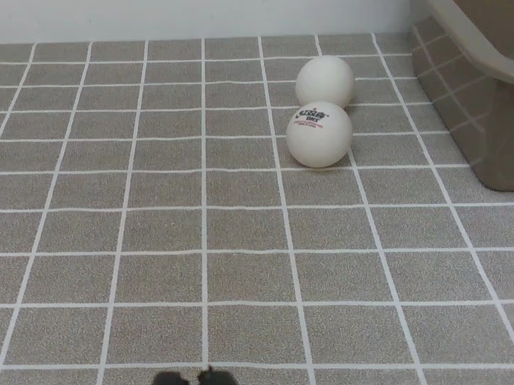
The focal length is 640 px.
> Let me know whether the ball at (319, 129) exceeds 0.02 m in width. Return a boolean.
true
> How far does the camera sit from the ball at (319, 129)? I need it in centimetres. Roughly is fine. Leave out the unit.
40
